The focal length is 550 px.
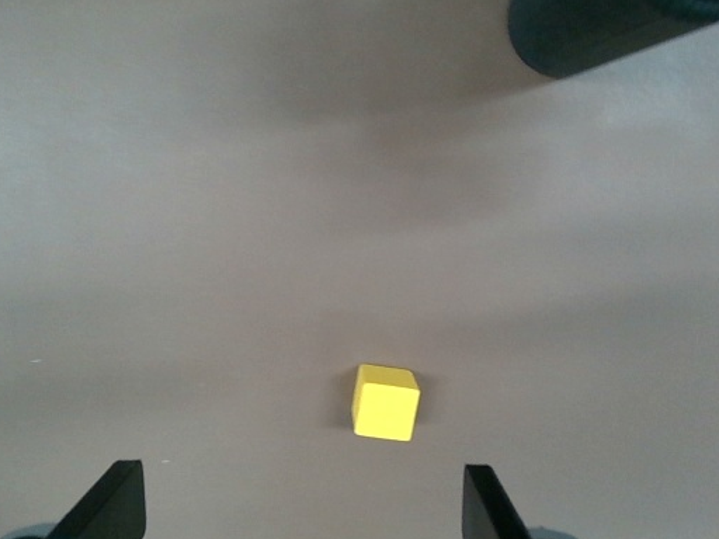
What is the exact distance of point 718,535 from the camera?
0.578 m

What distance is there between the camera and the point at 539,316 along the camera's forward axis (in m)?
0.516

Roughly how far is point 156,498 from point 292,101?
40.4 centimetres

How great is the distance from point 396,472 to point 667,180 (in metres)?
0.375

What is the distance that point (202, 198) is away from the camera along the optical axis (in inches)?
18.64

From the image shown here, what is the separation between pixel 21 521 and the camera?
0.523m

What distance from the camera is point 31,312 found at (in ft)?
1.583

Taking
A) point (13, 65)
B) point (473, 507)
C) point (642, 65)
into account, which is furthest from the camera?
point (642, 65)

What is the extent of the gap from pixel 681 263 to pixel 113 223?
523 mm

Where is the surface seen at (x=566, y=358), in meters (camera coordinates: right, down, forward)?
(0.200, 0.086, 0.527)

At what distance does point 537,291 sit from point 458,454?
0.587ft

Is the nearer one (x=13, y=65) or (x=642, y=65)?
(x=13, y=65)

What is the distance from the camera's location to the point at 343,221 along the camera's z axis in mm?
486

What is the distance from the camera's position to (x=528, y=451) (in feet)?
1.784

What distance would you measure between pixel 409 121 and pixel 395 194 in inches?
2.50

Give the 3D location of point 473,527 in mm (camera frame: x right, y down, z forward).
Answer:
(29, 64, 135)

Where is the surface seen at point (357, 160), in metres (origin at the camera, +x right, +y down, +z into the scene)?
(-0.002, -0.095, 0.476)

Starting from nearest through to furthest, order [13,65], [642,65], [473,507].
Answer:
[473,507] → [13,65] → [642,65]

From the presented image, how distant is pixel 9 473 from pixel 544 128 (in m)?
0.599

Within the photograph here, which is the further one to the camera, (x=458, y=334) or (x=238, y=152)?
(x=458, y=334)

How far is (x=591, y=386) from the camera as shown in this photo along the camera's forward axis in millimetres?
534

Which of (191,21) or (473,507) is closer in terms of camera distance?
(473,507)

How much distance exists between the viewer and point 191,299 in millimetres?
490
